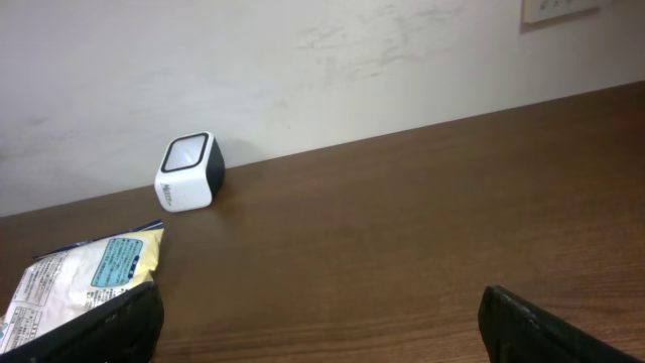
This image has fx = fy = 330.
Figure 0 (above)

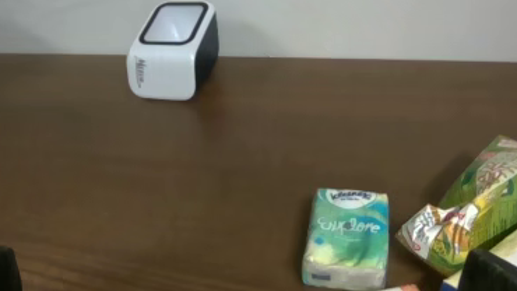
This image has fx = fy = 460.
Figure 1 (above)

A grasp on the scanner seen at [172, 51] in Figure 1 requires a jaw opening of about 11.6 cm.
